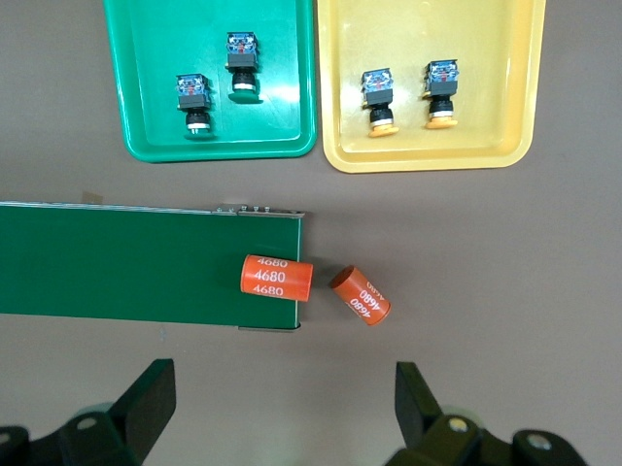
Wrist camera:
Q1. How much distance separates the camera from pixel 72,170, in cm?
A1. 52.4 centimeters

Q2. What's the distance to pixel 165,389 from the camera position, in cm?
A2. 14.2 centimeters

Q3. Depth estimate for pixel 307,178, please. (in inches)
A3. 20.4 inches

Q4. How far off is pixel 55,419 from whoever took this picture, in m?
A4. 0.627 meters

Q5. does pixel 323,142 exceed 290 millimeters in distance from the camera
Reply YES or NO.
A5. YES

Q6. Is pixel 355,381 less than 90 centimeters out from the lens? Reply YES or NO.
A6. YES

